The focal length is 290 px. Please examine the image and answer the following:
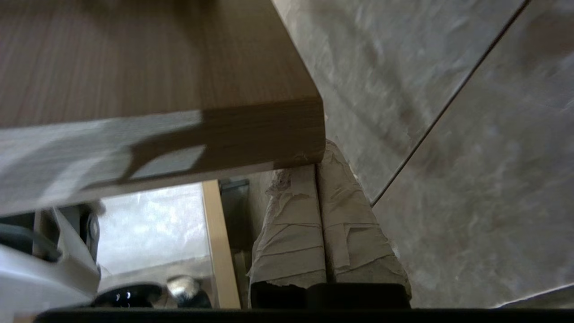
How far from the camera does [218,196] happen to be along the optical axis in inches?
32.01
